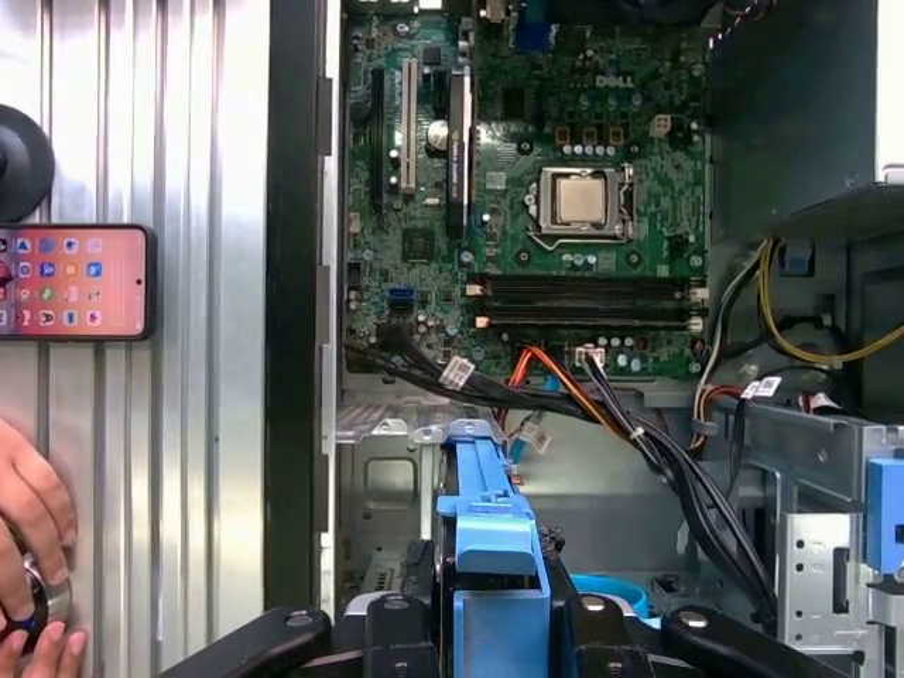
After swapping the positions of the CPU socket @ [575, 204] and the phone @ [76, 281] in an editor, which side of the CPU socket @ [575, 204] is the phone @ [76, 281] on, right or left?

right

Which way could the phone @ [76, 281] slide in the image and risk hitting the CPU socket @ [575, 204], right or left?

right

